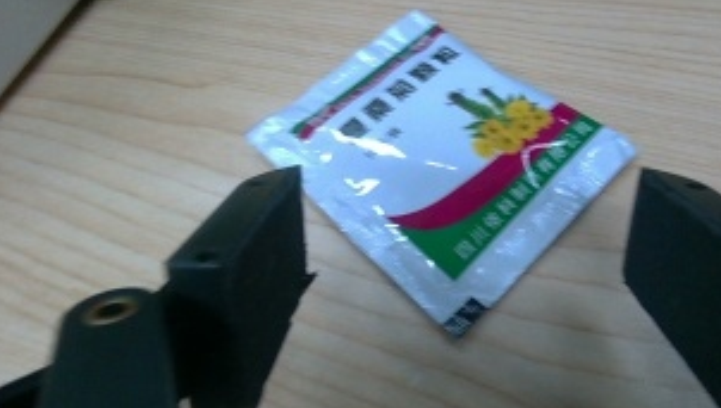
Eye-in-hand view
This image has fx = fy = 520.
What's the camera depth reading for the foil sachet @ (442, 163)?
13.3 centimeters
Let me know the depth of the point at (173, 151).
16.5 centimeters
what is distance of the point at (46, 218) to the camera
16.2 centimeters
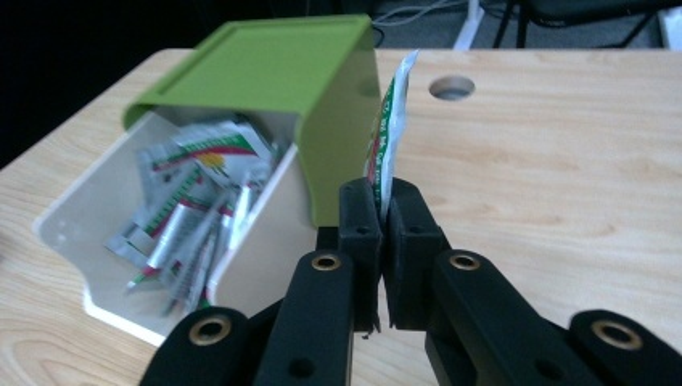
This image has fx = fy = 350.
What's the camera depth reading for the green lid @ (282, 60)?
24.6 centimeters
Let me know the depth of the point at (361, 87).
25.9 centimeters
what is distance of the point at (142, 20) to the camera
97.0 centimeters
